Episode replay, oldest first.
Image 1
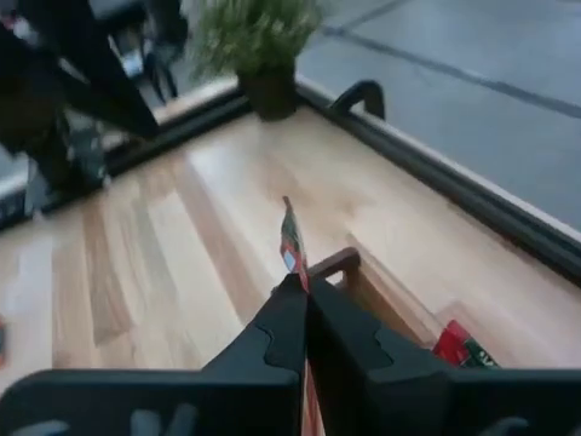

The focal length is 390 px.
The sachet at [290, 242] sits 124 mm from the camera.
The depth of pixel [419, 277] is 333 mm.
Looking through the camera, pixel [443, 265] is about 336 mm away.
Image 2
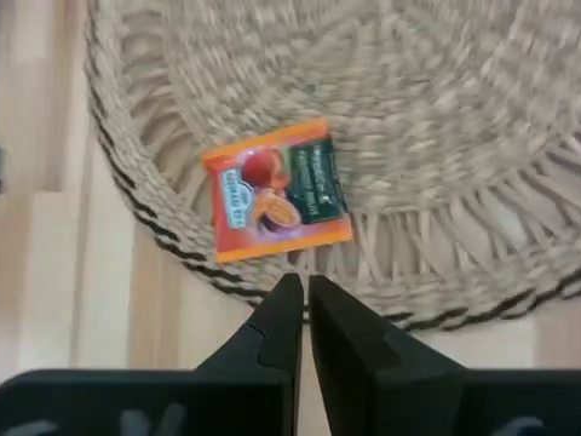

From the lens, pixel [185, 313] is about 230 mm away.
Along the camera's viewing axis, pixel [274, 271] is 212 mm out.
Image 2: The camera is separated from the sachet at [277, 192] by 214 mm.
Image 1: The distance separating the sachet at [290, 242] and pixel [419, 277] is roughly 238 mm.
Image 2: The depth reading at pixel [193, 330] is 228 mm.
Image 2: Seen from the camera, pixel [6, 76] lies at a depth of 288 mm.
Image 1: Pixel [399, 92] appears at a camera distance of 2245 mm.
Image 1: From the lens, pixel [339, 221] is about 401 mm away.
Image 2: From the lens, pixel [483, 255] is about 191 mm away.
